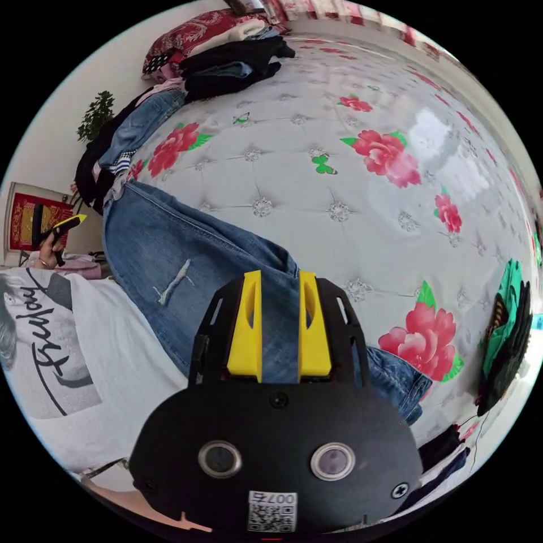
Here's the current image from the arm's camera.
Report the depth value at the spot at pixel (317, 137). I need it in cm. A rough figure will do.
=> 23 cm.
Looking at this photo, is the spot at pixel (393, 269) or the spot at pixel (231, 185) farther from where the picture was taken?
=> The spot at pixel (231, 185).
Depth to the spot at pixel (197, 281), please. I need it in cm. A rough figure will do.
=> 25 cm.
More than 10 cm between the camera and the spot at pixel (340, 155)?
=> Yes.
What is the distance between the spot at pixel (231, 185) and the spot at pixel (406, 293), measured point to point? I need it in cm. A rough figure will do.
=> 36 cm.
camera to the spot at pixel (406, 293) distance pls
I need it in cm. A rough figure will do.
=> 20 cm.
